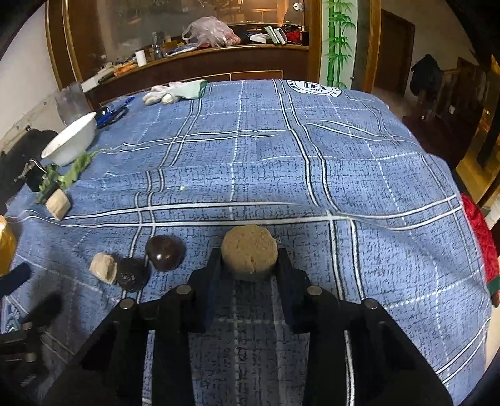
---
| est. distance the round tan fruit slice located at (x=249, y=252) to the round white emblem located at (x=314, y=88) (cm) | 39 |
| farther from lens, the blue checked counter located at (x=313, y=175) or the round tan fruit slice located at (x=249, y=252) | blue checked counter |
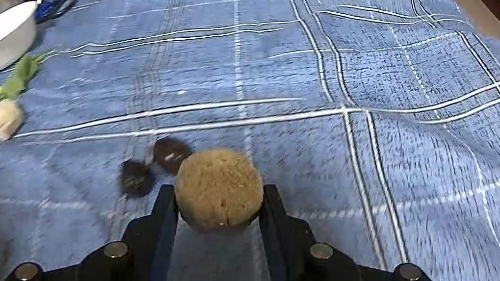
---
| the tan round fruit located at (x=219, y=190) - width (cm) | 3 |
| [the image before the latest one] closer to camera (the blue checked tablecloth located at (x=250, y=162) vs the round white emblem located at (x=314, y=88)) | blue checked tablecloth |
